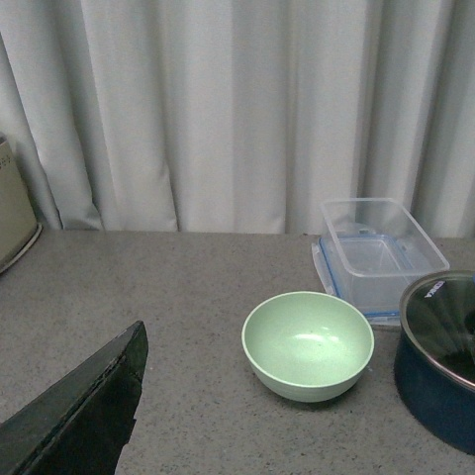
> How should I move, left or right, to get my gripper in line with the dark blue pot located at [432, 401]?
Right.
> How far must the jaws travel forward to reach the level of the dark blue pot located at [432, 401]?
15.8 centimetres.
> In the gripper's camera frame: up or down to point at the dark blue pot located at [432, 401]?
Down.
